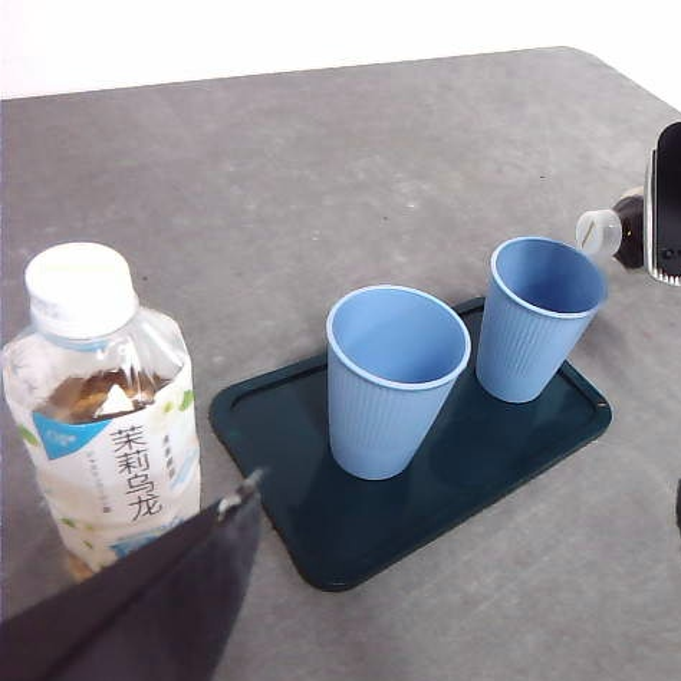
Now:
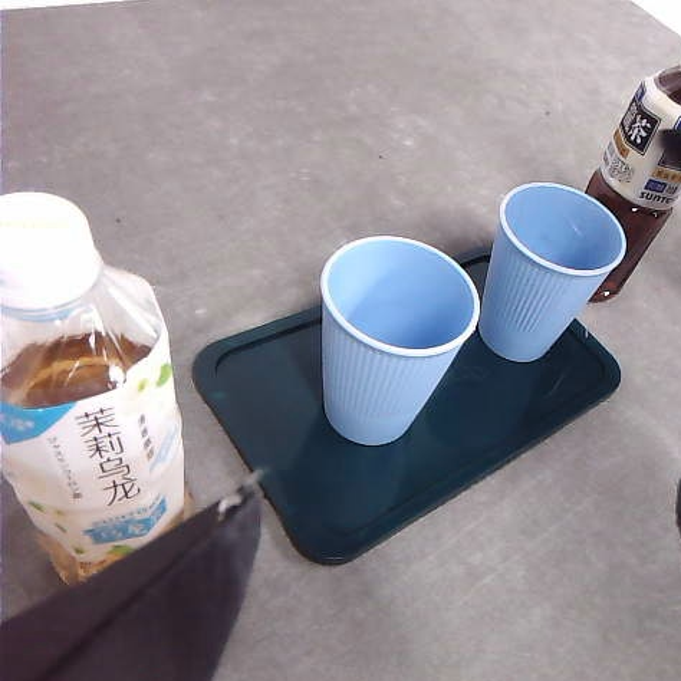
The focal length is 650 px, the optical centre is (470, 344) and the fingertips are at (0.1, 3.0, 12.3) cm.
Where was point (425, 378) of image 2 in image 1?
[423, 412]
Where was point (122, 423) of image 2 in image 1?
[150, 441]
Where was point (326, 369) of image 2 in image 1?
[331, 406]
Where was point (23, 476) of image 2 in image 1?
[60, 492]
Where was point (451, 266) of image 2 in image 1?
[445, 310]
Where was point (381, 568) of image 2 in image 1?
[381, 595]
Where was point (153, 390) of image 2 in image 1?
[177, 412]
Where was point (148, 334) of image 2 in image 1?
[175, 363]
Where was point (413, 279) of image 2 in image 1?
[410, 322]
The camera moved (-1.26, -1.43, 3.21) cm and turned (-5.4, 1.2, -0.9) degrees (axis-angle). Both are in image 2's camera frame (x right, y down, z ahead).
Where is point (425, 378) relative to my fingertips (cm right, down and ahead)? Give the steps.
Match in image 1: (423, 412)
Lens distortion: small
Without the rotation = (423, 412) rotated by (5.4, -1.2, 0.9) degrees = (409, 350)
Shift in y = 350 - 378 = -28 px
Pixels from centre = 350 - 344 = 6 px
Depth = (focal length * move down - pixels from centre * move ahead) / shift = (650 * (-1.43) - 6 * 3.21) / (-28) = (-929.5 - 19.26) / (-28) = -948.76 / (-28) = 33.9 cm
Right of the camera = (x - centre x) * depth / focal length = (425 - 470) * 33.9 / 650 = -2.3 cm
Down from the camera = (y - centre y) * depth / focal length = (378 - 344) * 33.9 / 650 = 1.8 cm
From the fingertips = (right, down, depth) - fingertips = (-2.3, 1.8, 33.9) - (0.1, 3.0, 12.3) = (-2.4, -1.2, 21.6) cm
If I closed now, would that point be between the fingertips? no
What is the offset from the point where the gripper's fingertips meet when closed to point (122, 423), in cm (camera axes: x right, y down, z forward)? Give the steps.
Match in image 1: (150, 441)
Lens distortion: small
Without the rotation = (150, 441) rotated by (5.4, -1.2, 0.9) degrees = (135, 375)
Shift in y = 375 - 423 = -48 px
Pixels from centre = 375 - 344 = 31 px
Depth = (focal length * move down - pixels from centre * move ahead) / shift = (650 * (-1.43) - 31 * 3.21) / (-48) = (-929.5 - 99.51) / (-48) = -1029.01 / (-48) = 21.4 cm
Right of the camera = (x - centre x) * depth / focal length = (122 - 470) * 21.4 / 650 = -11.5 cm
Down from the camera = (y - centre y) * depth / focal length = (423 - 344) * 21.4 / 650 = 2.6 cm
From the fingertips = (right, down, depth) - fingertips = (-11.5, 2.6, 21.4) - (0.1, 3.0, 12.3) = (-11.6, -0.4, 9.1) cm
If I closed now, would that point be between the fingertips? no
